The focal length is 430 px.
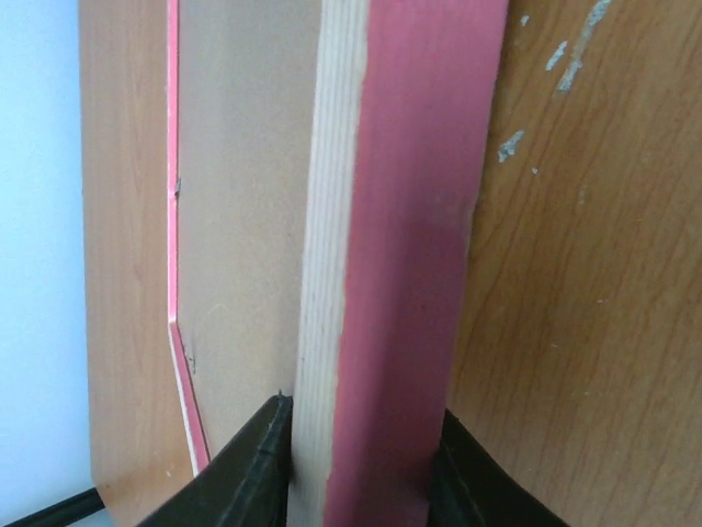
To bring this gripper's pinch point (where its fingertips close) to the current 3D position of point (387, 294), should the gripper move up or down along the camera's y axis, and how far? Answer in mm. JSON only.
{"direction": "up", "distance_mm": 30}

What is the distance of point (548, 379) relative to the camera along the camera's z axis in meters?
0.17

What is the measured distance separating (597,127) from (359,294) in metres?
0.13

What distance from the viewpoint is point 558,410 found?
6.49 inches

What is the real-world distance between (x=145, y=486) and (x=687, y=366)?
22.87 inches

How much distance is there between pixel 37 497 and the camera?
679 millimetres

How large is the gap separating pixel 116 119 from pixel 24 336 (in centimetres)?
36.1

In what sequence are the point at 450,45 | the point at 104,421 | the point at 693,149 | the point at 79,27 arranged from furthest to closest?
the point at 104,421
the point at 79,27
the point at 693,149
the point at 450,45

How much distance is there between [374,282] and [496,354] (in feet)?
0.45

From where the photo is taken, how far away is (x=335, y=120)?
6.3 cm

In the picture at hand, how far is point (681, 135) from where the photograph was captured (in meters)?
0.13

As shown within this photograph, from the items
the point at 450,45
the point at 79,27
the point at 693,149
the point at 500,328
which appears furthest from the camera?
the point at 79,27

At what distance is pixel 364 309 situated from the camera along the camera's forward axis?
0.06 meters

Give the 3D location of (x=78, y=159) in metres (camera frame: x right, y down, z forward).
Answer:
(-0.372, -0.145, 0.588)

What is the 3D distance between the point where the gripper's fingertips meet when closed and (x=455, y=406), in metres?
0.12

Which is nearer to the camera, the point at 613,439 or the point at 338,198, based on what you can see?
the point at 338,198

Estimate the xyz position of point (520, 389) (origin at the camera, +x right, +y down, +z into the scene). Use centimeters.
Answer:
(7.1, 5.1, 17.5)

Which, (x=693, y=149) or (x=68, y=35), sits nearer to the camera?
(x=693, y=149)

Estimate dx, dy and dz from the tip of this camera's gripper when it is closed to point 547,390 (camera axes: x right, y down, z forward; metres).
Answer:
(0.077, 0.014, 0.072)

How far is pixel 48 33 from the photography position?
528mm

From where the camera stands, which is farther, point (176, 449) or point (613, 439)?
point (176, 449)

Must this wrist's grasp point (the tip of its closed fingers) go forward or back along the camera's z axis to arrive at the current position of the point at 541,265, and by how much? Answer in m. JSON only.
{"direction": "forward", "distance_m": 0.069}

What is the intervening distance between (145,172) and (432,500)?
0.43 meters

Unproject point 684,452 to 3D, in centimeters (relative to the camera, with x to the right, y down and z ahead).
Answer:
(11.0, 6.1, 13.8)

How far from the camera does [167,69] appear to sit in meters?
0.36

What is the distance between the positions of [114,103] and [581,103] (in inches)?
18.52

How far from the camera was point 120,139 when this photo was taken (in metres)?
0.46
